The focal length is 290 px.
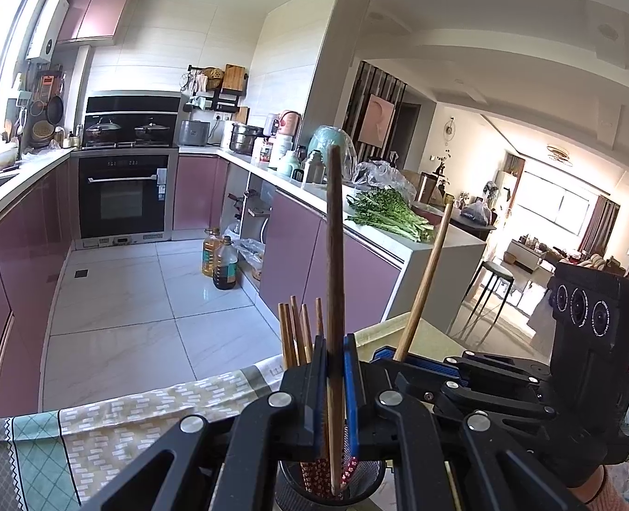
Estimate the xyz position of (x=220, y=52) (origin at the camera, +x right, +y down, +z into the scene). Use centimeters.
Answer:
(-90.9, -191.1, 208.3)

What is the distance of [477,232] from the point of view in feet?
6.786

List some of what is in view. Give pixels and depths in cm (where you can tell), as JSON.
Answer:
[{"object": "black mesh holder", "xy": [330, 494]}, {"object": "patterned cloth", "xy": [121, 416], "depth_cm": 23.1}, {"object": "dark brown chopstick", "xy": [333, 248], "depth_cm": 11.2}]

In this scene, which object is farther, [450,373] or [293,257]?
[293,257]

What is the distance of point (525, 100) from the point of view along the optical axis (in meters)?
2.458

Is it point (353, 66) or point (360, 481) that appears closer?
point (360, 481)

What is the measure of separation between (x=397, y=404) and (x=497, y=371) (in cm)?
11.9

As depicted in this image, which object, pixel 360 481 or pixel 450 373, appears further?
pixel 360 481

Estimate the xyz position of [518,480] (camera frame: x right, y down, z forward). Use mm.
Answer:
(48, 53, 38)

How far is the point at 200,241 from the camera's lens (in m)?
2.289

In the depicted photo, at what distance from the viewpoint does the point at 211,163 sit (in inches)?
81.78

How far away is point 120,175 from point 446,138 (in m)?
4.729

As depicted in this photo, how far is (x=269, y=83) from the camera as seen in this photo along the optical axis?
2007mm

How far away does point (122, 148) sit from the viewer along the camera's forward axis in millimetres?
1639

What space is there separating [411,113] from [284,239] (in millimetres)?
3839

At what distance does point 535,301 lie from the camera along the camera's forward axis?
3462 mm

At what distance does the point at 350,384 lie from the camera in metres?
0.083

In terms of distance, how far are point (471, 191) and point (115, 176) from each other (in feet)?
19.658
